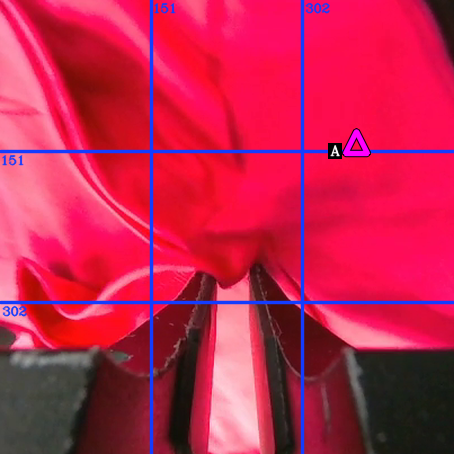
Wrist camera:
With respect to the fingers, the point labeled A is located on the right.
